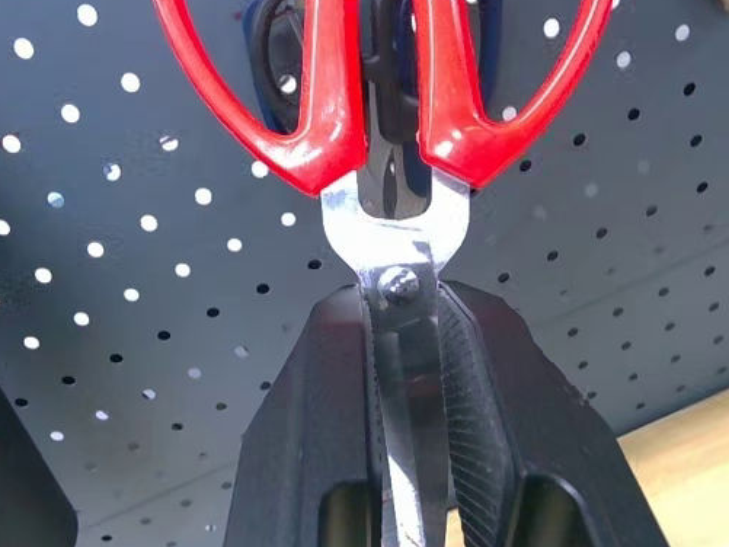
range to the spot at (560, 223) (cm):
25
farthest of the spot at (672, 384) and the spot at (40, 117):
spot at (672, 384)
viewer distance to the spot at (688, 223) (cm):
26
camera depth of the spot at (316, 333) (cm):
8
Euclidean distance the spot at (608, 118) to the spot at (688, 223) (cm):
7
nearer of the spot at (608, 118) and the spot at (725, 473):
spot at (608, 118)
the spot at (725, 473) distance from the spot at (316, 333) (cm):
30
